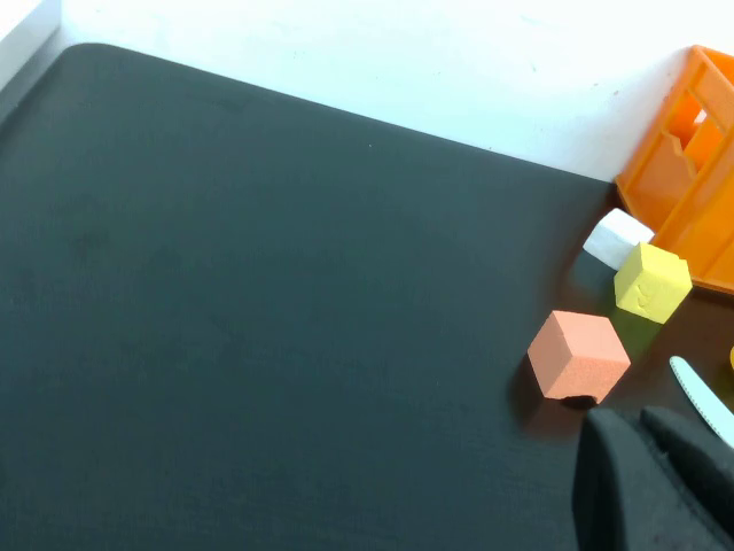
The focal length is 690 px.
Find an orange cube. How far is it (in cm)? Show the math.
Position in the image: (577, 355)
Edges: (527, 352), (628, 360)
Apparent size = sqrt((628 - 527)^2 + (360 - 352)^2) = 101 px
True size ≈ 6.0 cm
Depth = focal length * true size / apparent size = 690 * 6.0 / 101 = 41.0 cm
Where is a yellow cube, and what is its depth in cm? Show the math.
Position in the image: (654, 284)
Edges: (620, 270), (684, 296)
Apparent size = sqrt((684 - 620)^2 + (296 - 270)^2) = 69 px
True size ≈ 4.8 cm
Depth = focal length * true size / apparent size = 690 * 4.8 / 69 = 48.0 cm
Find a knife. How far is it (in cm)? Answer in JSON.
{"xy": [709, 406], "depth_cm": 44.4}
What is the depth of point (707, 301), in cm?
54.7
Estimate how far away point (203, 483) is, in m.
0.305
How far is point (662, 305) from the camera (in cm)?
49.5
